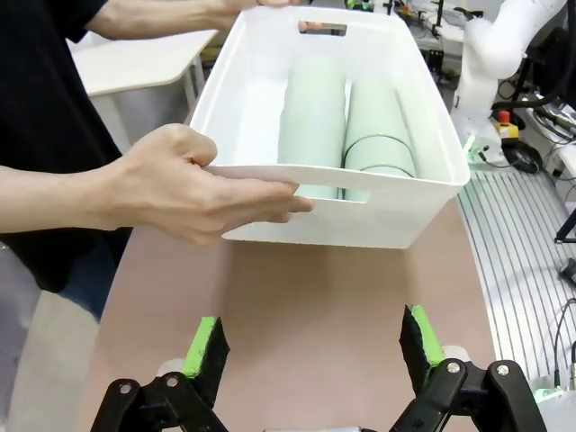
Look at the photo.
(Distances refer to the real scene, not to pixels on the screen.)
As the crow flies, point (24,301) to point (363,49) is 2.067 meters.
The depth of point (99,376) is 0.383 meters.
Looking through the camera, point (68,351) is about 1.277 meters away.
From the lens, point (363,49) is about 0.475 meters away.
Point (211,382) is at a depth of 0.108 meters.
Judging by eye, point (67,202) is 0.224 meters from the camera.
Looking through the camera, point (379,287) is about 0.472 meters away.
